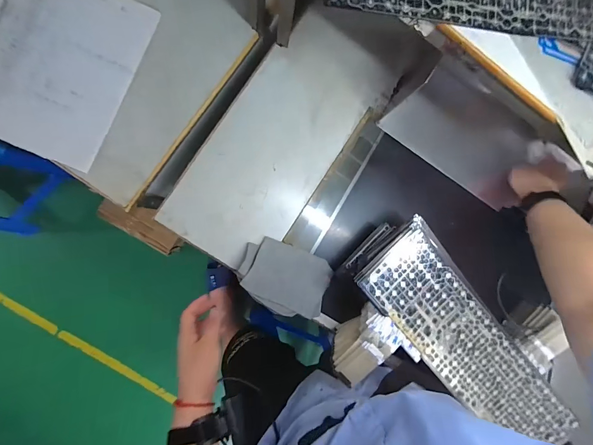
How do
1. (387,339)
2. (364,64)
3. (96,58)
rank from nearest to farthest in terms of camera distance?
(387,339)
(96,58)
(364,64)

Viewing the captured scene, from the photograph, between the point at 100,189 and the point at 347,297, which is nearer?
the point at 100,189

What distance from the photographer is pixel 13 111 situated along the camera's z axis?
485 millimetres

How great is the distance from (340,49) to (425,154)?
256 millimetres

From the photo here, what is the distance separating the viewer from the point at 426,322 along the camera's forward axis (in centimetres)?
49.0

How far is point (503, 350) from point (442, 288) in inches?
5.87

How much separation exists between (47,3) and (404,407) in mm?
764

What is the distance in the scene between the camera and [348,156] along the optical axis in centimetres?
58.8

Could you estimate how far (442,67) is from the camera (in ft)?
1.889

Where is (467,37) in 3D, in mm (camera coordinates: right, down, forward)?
(184, -198, 339)

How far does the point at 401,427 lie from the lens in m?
0.314

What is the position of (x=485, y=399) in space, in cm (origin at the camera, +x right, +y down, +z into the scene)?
(30.9, 28.9, 51.6)

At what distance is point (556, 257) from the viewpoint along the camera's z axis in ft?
1.365

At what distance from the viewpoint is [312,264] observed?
56.7cm

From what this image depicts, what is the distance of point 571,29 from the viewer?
0.355 m

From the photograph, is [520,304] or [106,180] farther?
[520,304]

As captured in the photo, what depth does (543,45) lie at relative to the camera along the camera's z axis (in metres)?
0.355

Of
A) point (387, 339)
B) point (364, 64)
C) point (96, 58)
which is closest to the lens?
point (387, 339)

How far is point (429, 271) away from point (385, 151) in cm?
23.9

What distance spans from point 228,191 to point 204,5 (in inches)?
12.94

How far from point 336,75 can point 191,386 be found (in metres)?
0.565

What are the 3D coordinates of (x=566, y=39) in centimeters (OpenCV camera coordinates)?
(30.5, -20.7, 35.7)

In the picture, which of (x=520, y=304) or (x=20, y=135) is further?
(x=520, y=304)
